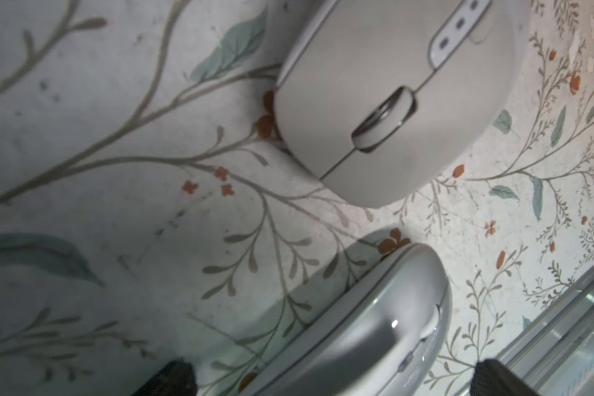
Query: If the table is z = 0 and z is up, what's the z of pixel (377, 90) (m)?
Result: Its height is 0.029 metres.
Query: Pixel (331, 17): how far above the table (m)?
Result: It's 0.025 metres up.
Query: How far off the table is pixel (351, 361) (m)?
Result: It's 0.021 metres up.
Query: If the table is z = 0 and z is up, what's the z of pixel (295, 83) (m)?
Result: Its height is 0.019 metres.
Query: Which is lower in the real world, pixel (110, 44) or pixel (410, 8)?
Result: Pixel (110, 44) is lower.
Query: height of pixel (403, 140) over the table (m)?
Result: Its height is 0.029 metres.
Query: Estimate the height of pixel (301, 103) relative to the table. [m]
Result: Its height is 0.019 metres.
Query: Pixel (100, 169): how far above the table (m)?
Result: Its height is 0.000 metres.
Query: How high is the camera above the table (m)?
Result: It's 0.093 metres up.
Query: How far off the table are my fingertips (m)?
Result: The drop is 0.024 metres.
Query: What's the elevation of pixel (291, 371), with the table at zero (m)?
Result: Its height is 0.016 metres.
